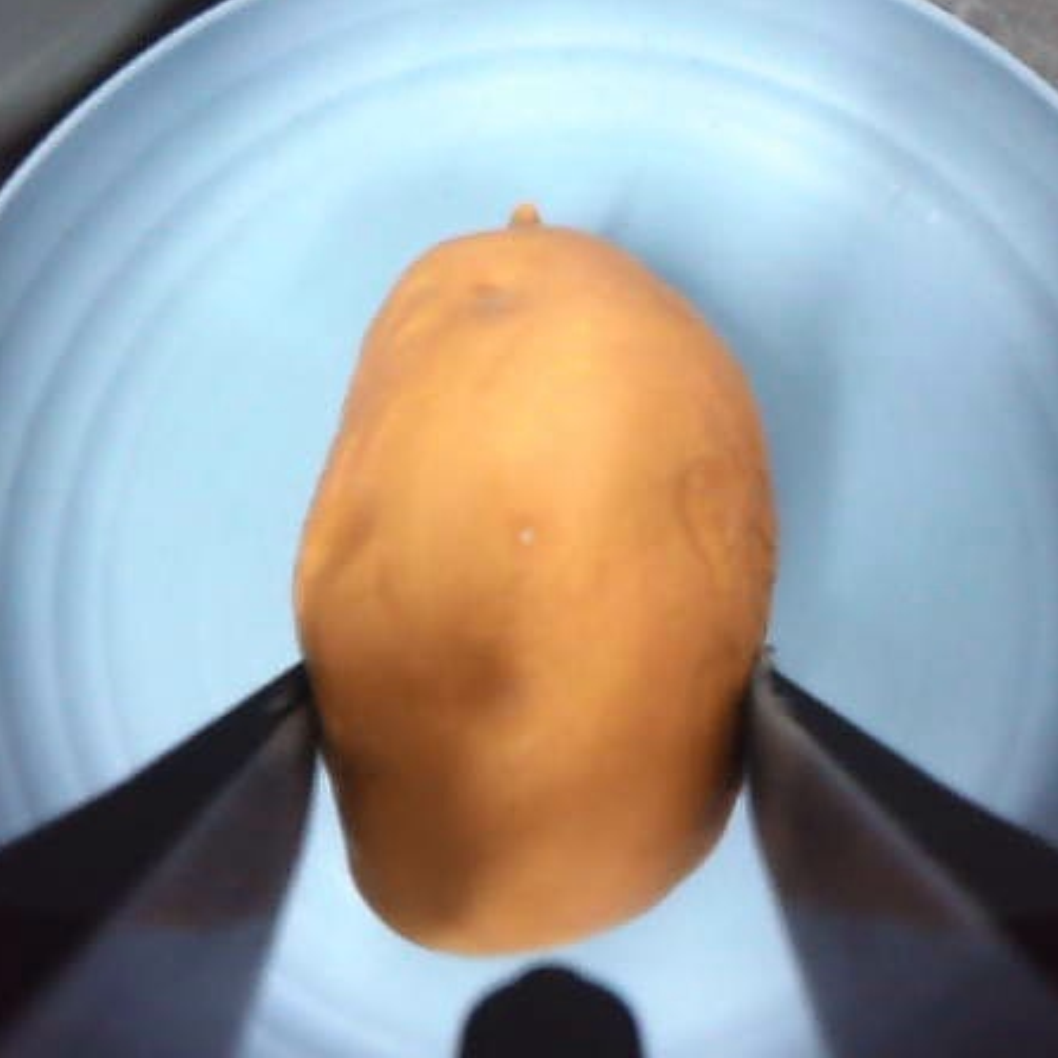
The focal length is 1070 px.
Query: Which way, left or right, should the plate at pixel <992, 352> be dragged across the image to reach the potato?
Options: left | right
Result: left
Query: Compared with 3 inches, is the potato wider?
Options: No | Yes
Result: No
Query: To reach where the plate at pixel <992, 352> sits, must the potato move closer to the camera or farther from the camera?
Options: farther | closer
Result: farther
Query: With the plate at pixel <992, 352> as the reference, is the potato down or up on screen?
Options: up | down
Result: down
